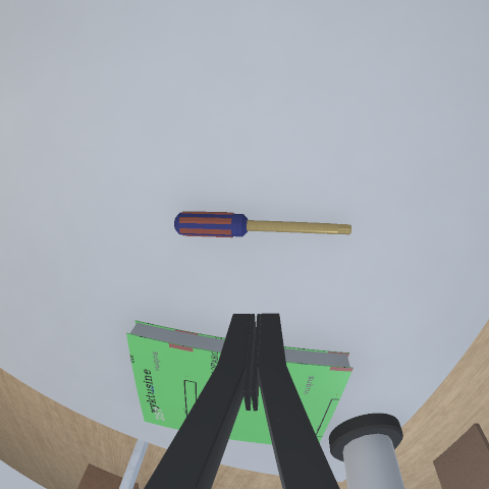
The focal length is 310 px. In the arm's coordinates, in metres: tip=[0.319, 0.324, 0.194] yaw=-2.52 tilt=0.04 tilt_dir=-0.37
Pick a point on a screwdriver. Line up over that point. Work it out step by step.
Screwdriver: pixel (240, 225)
Where the gripper would land: (268, 234)
Offset right in the image ≈ -0.018 m
Offset up in the image ≈ 0.012 m
Image right, in the arm's axes = (cos(yaw), sin(yaw)) = (cos(-2.52), sin(-2.52)) = (-0.813, -0.582)
Image up, in the arm's axes = (-sin(yaw), cos(yaw)) = (0.582, -0.813)
Move = offset right × image right + offset up × image up = -0.018 × (-0.813, -0.582) + 0.012 × (0.582, -0.813) = (0.022, 0.001) m
New position = tip + move = (0.319, 0.324) + (0.022, 0.001) = (0.341, 0.325) m
Length of the move = √(0.022² + 0.001²) = 0.022 m
Lined up before the move (within 0.02 m)? 0.022 ≥ 0.02, so no
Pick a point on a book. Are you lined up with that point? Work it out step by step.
Book: pixel (194, 358)
Where the gripper would land: (268, 234)
Offset right in the image ≈ -0.068 m
Offset up in the image ≈ -0.104 m
Image right, in the arm's axes = (cos(yaw), sin(yaw)) = (cos(-2.52), sin(-2.52)) = (-0.813, -0.582)
Image up, in the arm's axes = (-sin(yaw), cos(yaw)) = (0.582, -0.813)
Move = offset right × image right + offset up × image up = -0.068 × (-0.813, -0.582) + (-0.104) × (0.582, -0.813) = (-0.005, 0.124) m
New position = tip + move = (0.319, 0.324) + (-0.005, 0.124) = (0.314, 0.448) m
Length of the move = √((-0.005)² + 0.124²) = 0.124 m
Lined up (within 0.02 m)? 0.124 ≥ 0.02, so no
